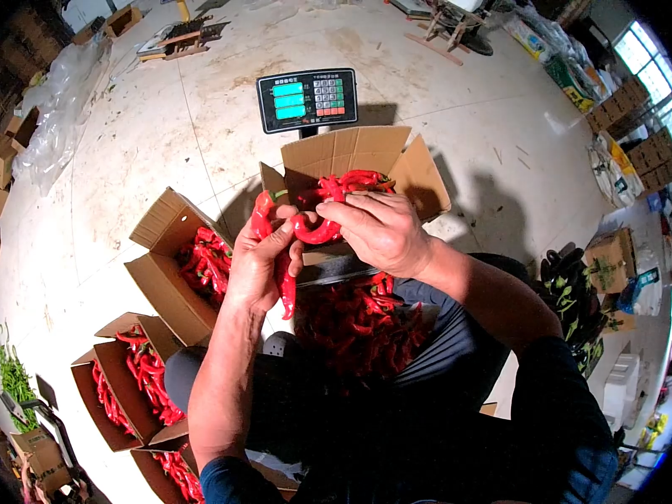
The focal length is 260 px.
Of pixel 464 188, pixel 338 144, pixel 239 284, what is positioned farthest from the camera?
pixel 464 188

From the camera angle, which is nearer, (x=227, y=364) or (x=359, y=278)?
(x=227, y=364)

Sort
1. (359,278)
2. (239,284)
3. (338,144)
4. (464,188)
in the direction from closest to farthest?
(239,284)
(338,144)
(359,278)
(464,188)

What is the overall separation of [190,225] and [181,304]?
260 millimetres

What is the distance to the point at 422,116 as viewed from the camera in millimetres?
934

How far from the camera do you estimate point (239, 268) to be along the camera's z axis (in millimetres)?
277

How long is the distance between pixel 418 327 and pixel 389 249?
0.647m

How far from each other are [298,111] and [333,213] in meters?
0.429

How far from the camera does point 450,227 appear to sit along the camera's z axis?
85.4 centimetres

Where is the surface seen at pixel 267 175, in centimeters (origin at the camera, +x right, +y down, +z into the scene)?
(-12.8, -14.5, 45.8)

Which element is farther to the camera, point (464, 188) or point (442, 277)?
point (464, 188)

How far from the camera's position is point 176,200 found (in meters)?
0.543

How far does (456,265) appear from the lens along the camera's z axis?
28.7 centimetres

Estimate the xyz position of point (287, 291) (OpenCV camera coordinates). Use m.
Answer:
(-0.062, 0.052, 0.328)

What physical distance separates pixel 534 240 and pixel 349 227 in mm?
1064

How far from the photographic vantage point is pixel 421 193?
59.4cm

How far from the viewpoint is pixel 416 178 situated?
1.793 ft

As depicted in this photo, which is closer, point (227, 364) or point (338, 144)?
point (227, 364)

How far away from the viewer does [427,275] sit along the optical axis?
290 millimetres

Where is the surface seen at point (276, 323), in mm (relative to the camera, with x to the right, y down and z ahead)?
(-182, 220, 756)

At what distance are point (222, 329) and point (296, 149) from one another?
355 mm

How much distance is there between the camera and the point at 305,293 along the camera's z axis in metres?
0.752

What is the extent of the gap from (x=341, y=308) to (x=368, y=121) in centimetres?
71.4
